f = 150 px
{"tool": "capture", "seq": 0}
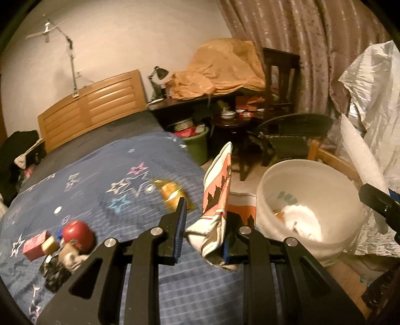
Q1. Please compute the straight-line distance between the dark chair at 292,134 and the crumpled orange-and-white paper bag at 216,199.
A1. Roughly 32.8 inches in a straight line.

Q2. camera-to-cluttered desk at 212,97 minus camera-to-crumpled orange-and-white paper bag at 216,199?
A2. My estimate is 45.9 inches.

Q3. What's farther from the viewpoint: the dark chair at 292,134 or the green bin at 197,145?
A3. The green bin is the farther one.

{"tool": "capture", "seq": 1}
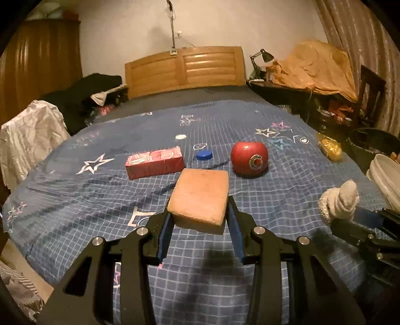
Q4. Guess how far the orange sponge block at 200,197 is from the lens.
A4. I'd estimate 4.0 inches.

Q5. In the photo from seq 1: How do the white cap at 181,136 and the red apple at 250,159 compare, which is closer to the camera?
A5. The red apple is nearer.

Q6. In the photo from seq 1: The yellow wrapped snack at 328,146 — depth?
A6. The depth is 11.7 inches.

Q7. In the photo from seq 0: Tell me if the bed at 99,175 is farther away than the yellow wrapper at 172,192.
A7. yep

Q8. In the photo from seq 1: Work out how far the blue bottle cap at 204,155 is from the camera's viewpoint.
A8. The camera is 14.5 inches from the blue bottle cap at 204,155.

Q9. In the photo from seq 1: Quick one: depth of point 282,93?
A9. Maybe 45.4 inches.

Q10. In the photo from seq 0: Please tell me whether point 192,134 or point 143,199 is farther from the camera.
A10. My answer is point 192,134.

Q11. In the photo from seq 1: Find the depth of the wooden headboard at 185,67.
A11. That's 61.6 inches.

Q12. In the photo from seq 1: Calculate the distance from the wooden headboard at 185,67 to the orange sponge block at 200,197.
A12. Estimated: 74.6 inches.

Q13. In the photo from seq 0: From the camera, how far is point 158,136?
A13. Close to 30.0 inches.

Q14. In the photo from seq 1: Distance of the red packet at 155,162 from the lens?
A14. The camera is 12.7 inches from the red packet at 155,162.

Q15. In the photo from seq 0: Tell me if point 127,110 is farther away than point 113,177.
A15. yep

